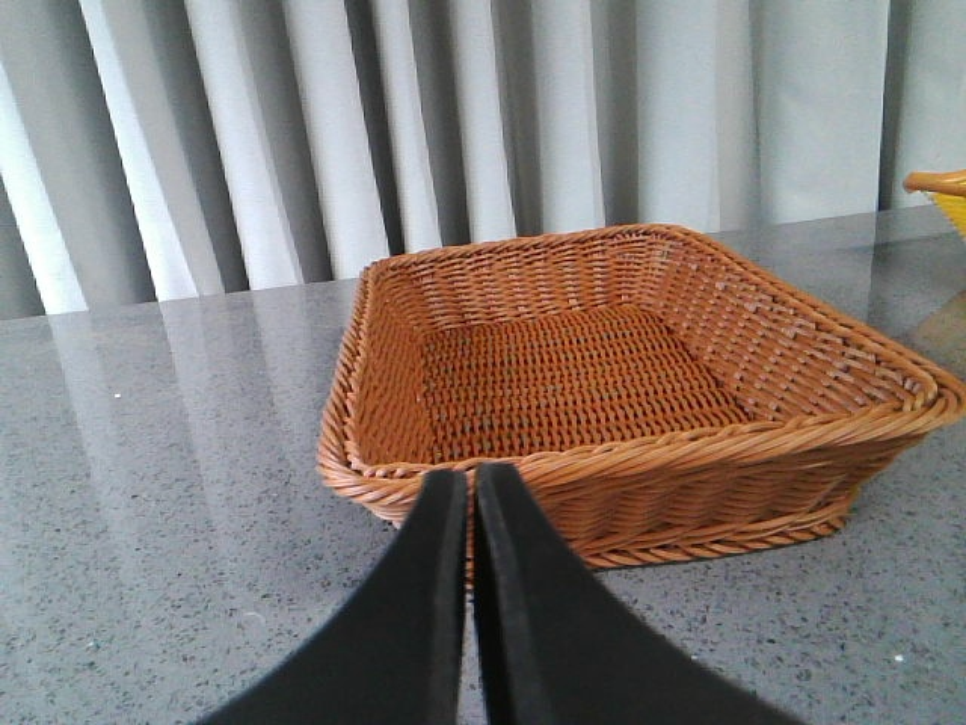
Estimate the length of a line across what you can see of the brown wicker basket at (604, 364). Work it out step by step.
Actual size ≈ 25.3 cm
Edges: (345, 335), (901, 452)
Apparent size = √((901 − 345)² + (452 − 335)²) = 568 px
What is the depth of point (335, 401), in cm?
30.9
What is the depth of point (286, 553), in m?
0.320
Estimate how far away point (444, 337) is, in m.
0.514
